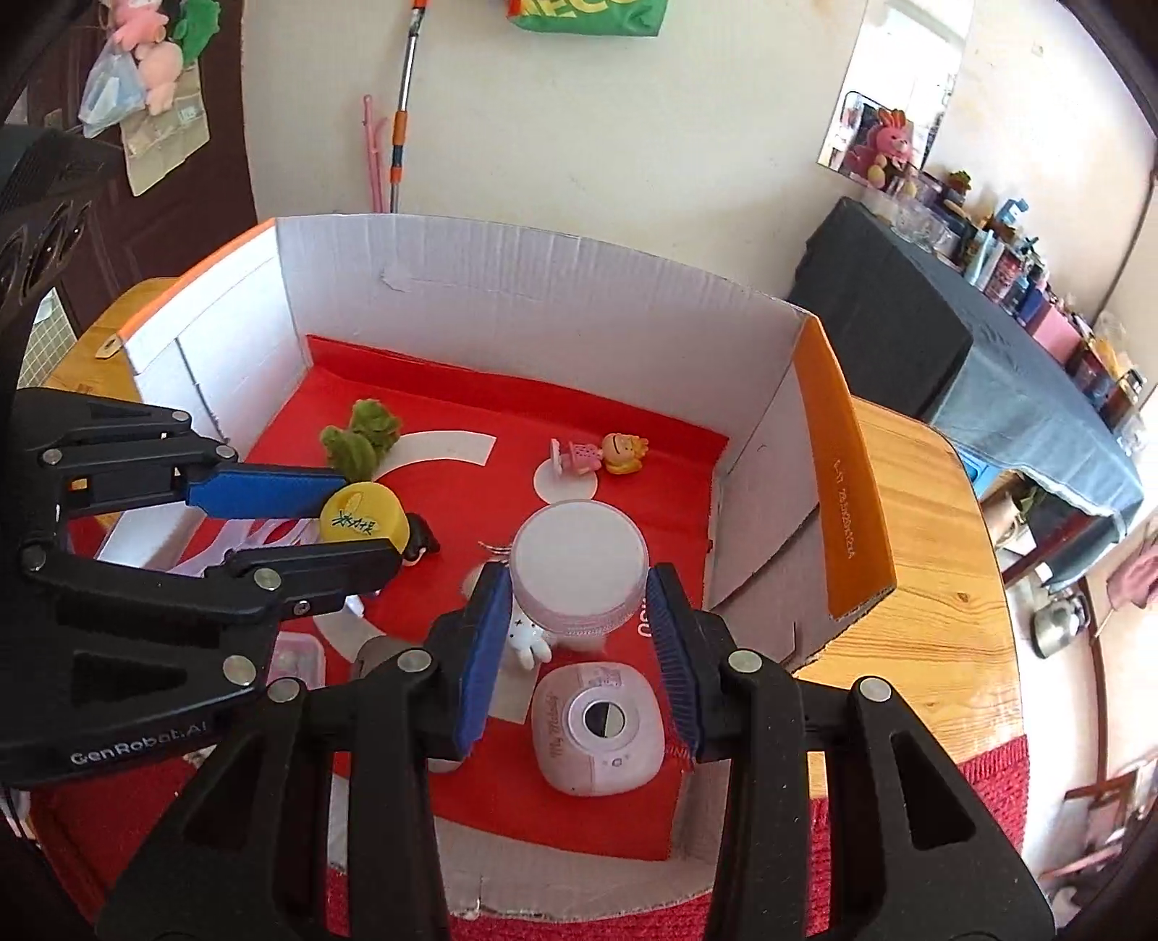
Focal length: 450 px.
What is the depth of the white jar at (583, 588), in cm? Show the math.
Real size ≈ 3.9 cm
Edge pixels: (570, 501), (591, 640)
Size in the image = √((591 − 570)² + (640 − 501)²) = 141 px
Distance = focal length × real size ÷ size in the image = 450 × 3.9 ÷ 141 = 12.4 cm
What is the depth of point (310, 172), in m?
1.00
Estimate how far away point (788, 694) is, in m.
0.06
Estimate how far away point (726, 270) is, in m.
1.11
